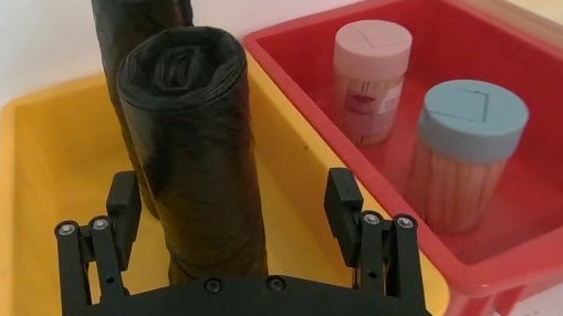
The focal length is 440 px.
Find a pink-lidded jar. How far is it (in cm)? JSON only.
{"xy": [372, 49], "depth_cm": 29.4}
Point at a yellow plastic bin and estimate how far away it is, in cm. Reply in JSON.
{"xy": [62, 150], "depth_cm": 34.0}
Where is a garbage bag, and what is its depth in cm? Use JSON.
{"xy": [183, 82], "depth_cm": 13.6}
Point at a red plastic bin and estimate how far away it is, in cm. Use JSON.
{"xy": [520, 251], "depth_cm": 18.8}
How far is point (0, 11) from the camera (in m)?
0.281
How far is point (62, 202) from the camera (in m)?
0.319
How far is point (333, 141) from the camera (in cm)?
24.6
